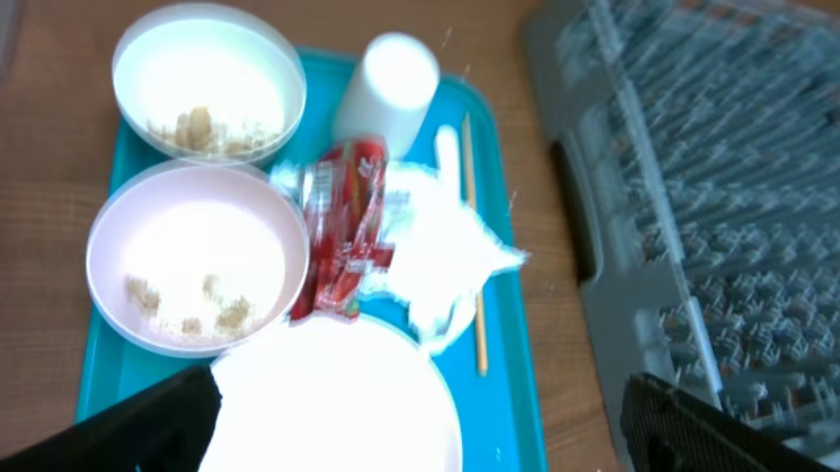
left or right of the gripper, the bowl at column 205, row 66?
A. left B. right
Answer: A.
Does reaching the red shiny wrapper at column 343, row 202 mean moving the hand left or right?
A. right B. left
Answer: B.
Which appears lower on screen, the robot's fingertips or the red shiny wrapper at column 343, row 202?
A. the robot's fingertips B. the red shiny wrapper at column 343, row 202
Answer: A.
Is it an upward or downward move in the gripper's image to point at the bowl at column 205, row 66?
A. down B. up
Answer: B.
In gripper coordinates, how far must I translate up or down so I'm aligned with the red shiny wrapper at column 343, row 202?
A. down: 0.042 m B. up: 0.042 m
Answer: A.
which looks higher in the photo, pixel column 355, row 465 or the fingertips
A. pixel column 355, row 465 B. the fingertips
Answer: B.
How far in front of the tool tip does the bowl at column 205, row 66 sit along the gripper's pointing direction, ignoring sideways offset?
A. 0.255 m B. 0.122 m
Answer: A.
